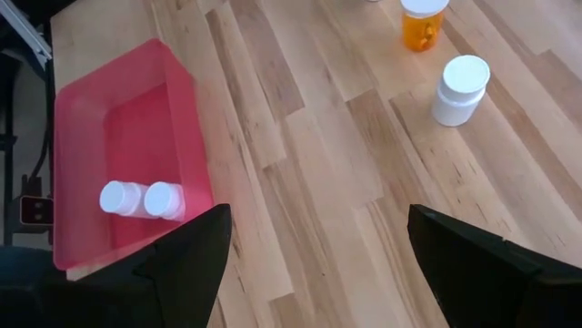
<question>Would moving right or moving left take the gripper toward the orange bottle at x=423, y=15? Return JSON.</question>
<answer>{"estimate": "right"}</answer>
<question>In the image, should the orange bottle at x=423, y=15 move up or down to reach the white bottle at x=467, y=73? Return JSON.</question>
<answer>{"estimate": "down"}</answer>
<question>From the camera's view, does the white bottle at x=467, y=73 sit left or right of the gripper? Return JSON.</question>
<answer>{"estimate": "right"}</answer>
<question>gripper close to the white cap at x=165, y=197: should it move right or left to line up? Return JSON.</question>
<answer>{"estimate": "left"}</answer>
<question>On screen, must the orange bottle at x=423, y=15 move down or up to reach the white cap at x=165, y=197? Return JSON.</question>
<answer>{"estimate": "down"}</answer>
